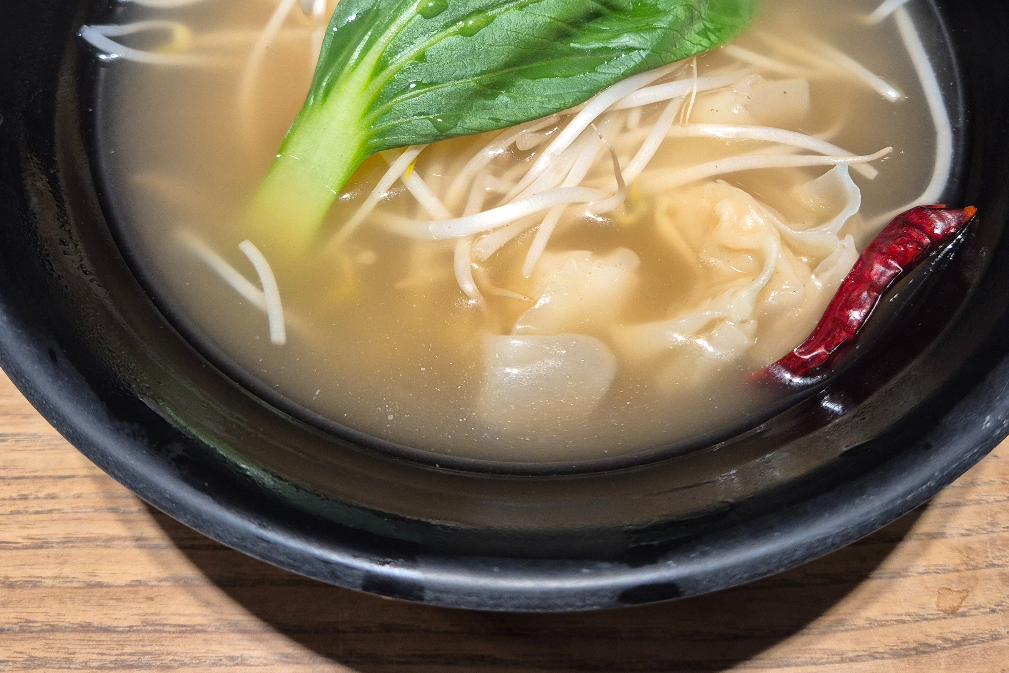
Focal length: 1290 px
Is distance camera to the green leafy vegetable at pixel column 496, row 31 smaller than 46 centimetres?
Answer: yes
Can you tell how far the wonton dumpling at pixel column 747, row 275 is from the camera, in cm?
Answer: around 24.5 centimetres
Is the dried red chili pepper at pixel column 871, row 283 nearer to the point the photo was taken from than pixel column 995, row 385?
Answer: no
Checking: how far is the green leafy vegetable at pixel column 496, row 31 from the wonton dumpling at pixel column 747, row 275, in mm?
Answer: around 67 millimetres
